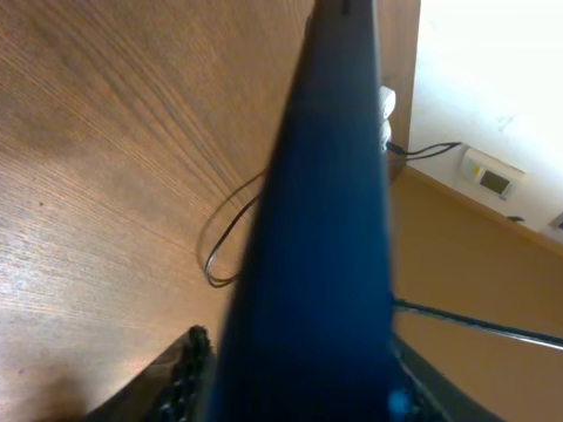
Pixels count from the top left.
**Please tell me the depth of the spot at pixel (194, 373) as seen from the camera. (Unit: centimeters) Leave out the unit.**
8.1

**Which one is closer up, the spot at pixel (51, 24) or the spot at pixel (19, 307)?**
spot at pixel (51, 24)

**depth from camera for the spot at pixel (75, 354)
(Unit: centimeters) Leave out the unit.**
38.6

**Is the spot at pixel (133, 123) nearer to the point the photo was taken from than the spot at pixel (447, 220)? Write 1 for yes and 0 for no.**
1

